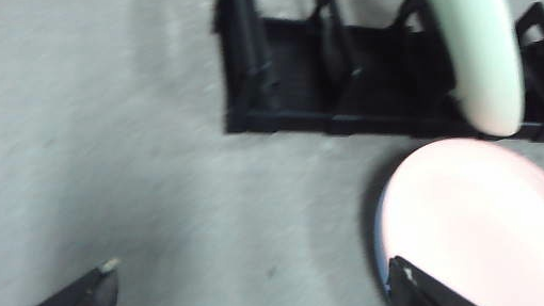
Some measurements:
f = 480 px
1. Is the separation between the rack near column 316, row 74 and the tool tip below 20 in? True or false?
True
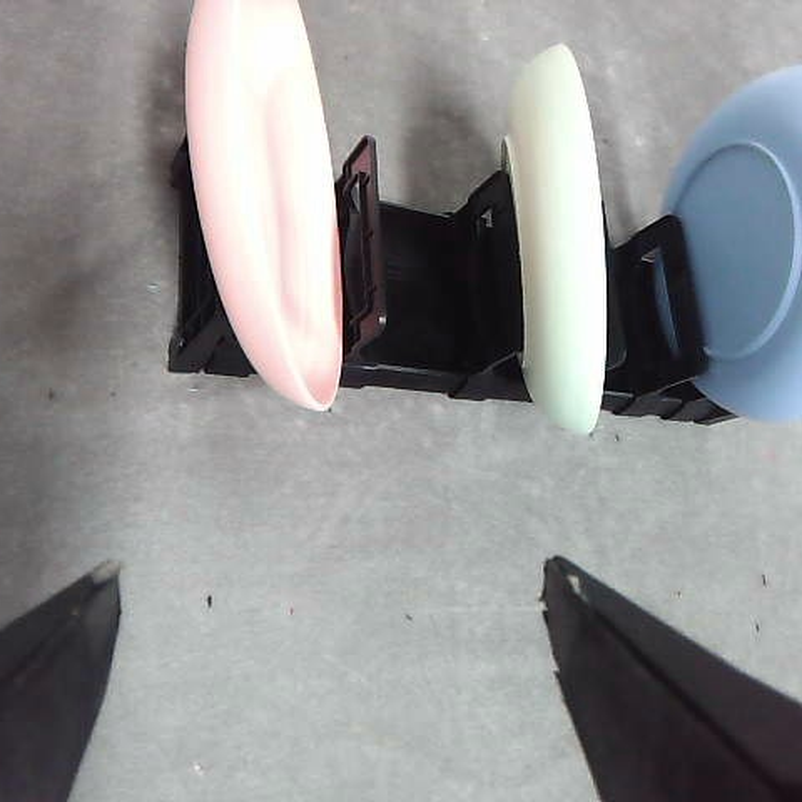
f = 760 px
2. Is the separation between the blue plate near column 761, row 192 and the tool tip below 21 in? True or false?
True
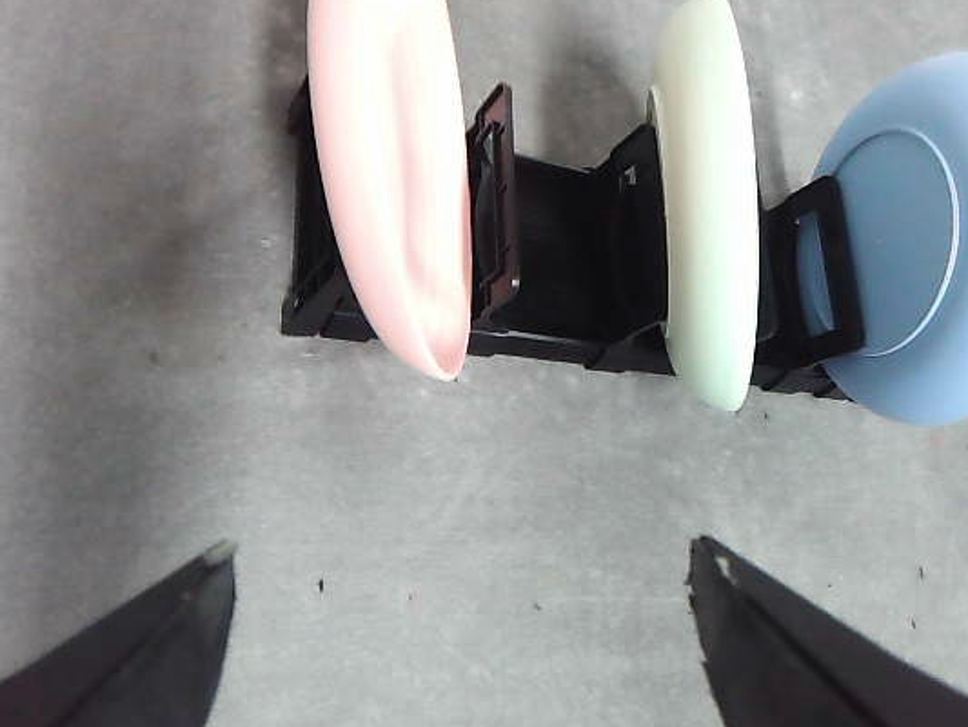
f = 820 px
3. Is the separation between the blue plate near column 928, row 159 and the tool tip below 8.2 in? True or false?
False
